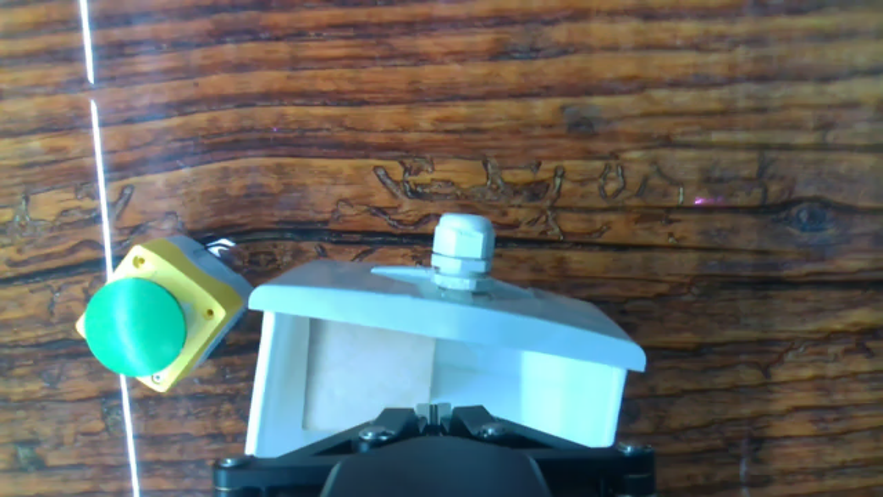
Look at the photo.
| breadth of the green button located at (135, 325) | 5.8 centimeters |
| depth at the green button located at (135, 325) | 36.6 centimeters |
